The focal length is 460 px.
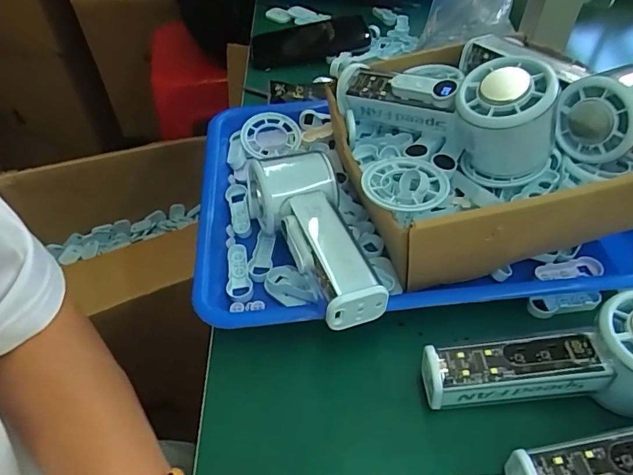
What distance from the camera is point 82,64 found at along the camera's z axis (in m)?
1.280

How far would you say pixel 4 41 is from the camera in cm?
120.8

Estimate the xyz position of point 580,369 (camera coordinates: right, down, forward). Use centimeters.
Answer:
(14.9, 7.4, 26.2)

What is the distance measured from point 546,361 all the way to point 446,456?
3.13 inches

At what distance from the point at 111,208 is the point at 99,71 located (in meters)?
0.631

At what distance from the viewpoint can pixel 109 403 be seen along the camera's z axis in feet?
0.859

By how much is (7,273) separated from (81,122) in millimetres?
1291

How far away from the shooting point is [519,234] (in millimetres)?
298

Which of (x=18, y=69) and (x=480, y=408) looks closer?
(x=480, y=408)

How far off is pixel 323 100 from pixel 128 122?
1095 millimetres

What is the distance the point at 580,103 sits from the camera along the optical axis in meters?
0.312

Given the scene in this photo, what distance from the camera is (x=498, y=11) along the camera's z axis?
416mm

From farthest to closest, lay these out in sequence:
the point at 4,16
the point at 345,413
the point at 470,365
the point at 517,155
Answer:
the point at 4,16
the point at 517,155
the point at 345,413
the point at 470,365

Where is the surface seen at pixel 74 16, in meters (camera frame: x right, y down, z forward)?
(-0.618, -0.564, 1.188)

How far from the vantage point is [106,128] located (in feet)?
4.591

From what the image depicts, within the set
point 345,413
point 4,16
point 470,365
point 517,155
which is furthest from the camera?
point 4,16

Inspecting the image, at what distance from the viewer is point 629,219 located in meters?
0.320

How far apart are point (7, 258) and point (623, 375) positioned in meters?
0.349

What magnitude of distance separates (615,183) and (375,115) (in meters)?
0.170

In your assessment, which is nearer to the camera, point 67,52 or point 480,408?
point 480,408

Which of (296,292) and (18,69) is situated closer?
(296,292)

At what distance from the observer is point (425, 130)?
0.339 meters

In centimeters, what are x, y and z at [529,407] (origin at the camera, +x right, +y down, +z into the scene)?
(12.9, 10.3, 28.1)
